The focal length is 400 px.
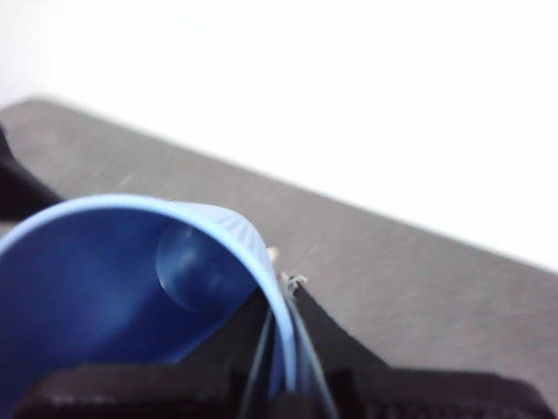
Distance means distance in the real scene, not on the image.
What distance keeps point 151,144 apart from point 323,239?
18.79 inches

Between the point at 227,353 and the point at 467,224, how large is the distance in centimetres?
86.2

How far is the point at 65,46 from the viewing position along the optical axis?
3.151 feet

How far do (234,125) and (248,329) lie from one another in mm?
860

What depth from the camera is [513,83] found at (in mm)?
680

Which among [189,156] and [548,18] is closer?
[548,18]

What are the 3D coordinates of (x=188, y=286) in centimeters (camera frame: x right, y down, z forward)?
(-4.7, 4.0, 20.9)

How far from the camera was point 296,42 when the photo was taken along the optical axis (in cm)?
77.1

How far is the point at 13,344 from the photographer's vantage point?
12.4 centimetres

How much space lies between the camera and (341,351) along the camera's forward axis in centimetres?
8.6

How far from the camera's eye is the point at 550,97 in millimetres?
671

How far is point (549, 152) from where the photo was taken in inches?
28.23

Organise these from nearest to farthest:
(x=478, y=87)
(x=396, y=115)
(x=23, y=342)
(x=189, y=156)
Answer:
(x=23, y=342) < (x=478, y=87) < (x=396, y=115) < (x=189, y=156)

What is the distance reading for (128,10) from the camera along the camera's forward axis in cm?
85.2

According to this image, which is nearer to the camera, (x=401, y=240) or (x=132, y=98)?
(x=401, y=240)

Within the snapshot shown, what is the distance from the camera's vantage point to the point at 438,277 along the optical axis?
2.503 feet

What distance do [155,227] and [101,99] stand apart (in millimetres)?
953

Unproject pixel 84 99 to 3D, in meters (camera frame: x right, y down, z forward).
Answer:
(-0.492, -0.278, 1.035)

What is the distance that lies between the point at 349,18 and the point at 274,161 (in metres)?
0.341

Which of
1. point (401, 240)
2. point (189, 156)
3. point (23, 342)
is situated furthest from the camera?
point (189, 156)

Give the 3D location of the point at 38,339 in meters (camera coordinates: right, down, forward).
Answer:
(-0.078, 0.042, 0.133)

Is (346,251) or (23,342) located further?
(346,251)

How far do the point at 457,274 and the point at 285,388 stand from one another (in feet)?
2.498
